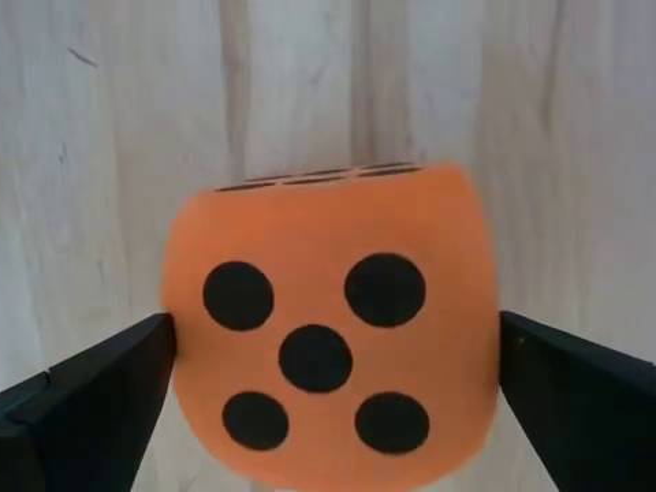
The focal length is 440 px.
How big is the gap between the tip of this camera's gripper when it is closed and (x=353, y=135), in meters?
0.083

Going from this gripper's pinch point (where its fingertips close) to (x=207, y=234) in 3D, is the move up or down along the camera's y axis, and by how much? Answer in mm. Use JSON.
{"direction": "up", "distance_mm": 23}

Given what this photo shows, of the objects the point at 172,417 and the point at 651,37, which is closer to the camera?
the point at 651,37

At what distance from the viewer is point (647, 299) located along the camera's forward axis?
0.597ft

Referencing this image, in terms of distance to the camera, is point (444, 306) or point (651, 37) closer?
point (444, 306)

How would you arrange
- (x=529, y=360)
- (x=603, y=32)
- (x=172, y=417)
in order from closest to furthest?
(x=529, y=360) < (x=603, y=32) < (x=172, y=417)

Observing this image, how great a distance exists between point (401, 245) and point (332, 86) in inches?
3.46

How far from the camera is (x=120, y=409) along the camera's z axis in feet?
0.253

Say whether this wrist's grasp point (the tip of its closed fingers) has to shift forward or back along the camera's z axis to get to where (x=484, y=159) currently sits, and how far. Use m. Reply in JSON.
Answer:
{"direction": "forward", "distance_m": 0.058}

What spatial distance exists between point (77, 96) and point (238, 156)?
66 millimetres

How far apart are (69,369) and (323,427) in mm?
57

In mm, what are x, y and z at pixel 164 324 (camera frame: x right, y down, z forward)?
(-37, 18, 98)

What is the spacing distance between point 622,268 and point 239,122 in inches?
6.15

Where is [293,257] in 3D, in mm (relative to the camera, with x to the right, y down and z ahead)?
(-8, 3, 97)

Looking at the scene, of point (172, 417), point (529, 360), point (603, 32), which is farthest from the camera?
point (172, 417)

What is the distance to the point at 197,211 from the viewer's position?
102 mm

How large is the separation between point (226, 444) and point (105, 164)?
0.395 ft

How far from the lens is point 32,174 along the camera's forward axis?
0.169 m

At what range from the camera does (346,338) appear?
0.099 metres

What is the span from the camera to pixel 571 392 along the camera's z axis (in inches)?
3.27

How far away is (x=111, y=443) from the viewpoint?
74 millimetres

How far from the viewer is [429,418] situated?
10.2cm

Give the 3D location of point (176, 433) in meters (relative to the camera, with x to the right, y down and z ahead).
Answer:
(-0.071, 0.089, 0.202)

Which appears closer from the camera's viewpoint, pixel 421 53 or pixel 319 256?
pixel 319 256

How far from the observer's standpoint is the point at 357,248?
96mm

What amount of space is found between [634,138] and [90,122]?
0.200m

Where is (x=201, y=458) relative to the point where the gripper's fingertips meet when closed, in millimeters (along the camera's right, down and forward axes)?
(-61, 82, 96)
